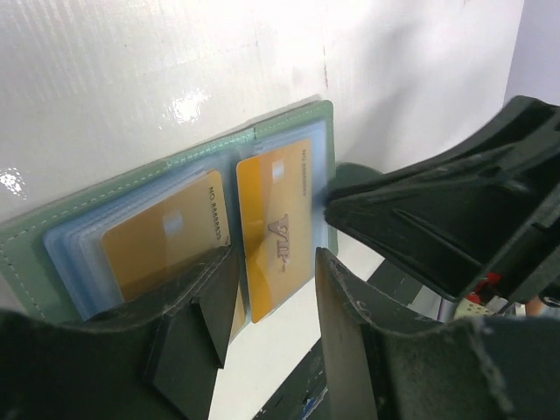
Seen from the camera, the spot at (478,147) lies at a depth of 18 centimetres.
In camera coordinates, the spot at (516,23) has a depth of 49 centimetres.
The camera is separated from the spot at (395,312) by 8 centimetres.
